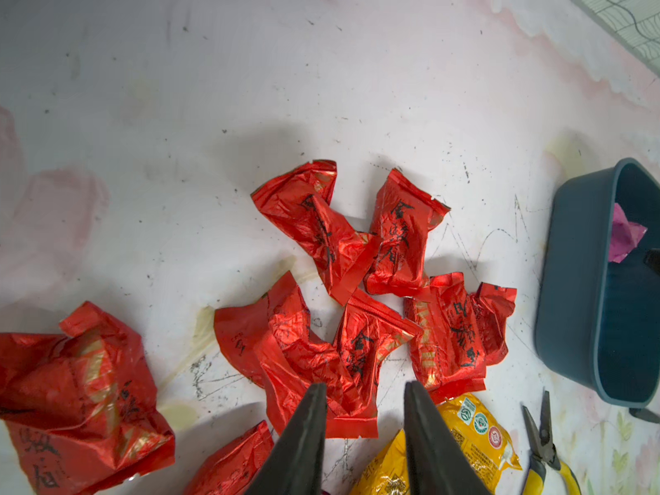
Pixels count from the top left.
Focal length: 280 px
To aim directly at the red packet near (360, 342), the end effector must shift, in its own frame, down.
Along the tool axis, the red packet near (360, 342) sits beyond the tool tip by 83 millimeters.
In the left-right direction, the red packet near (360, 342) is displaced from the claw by 3 millimeters to the left.
